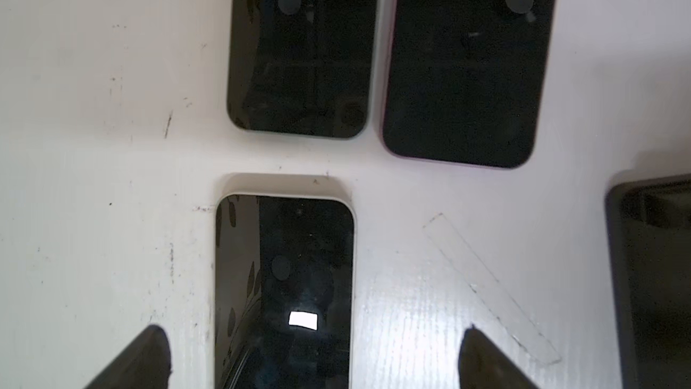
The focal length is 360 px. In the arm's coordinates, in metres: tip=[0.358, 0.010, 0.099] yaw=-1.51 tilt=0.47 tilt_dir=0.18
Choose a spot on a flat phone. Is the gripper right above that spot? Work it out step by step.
Flat phone: at (284, 254)
Going straight down, the gripper lands at: (324, 253)
Offset right in the image ~ -0.020 m
Offset up in the image ~ -0.001 m
Image right, in the arm's axes = (cos(yaw), sin(yaw)) = (cos(-1.51), sin(-1.51)) = (0.061, -0.998)
Image up, in the arm's axes = (-sin(yaw), cos(yaw)) = (0.998, 0.061)
Move = offset right * image right + offset up * image up = -0.020 * (0.061, -0.998) + (-0.001) * (0.998, 0.061) = (-0.002, 0.020) m
Target = tip + move = (0.358, 0.010) + (-0.002, 0.020) = (0.356, 0.030) m
Length of the move = sqrt((-0.002)**2 + 0.020**2) = 0.02010 m
Lined up (within 0.02 m)? 0.02010 >= 0.02, so no
